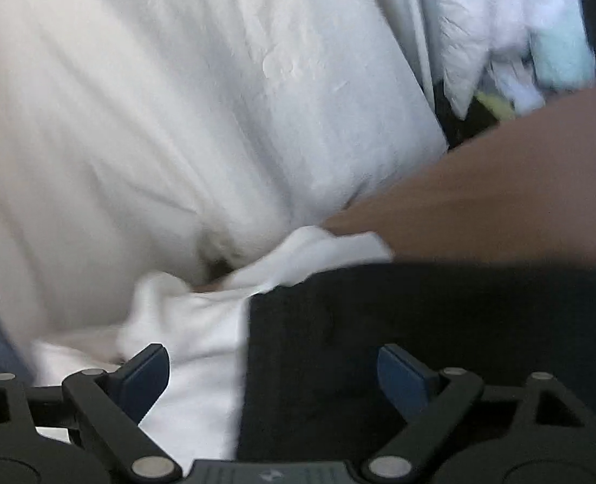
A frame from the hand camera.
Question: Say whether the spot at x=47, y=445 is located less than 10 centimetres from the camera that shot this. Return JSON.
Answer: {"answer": true}

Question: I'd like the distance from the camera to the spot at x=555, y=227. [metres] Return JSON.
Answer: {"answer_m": 0.344}

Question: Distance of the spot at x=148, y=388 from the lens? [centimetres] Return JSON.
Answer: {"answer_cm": 11.7}

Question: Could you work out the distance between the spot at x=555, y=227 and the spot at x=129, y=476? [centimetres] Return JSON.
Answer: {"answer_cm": 40.9}

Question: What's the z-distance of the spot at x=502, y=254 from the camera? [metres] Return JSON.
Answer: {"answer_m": 0.348}

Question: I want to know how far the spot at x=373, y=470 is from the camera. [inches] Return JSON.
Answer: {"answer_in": 2.3}

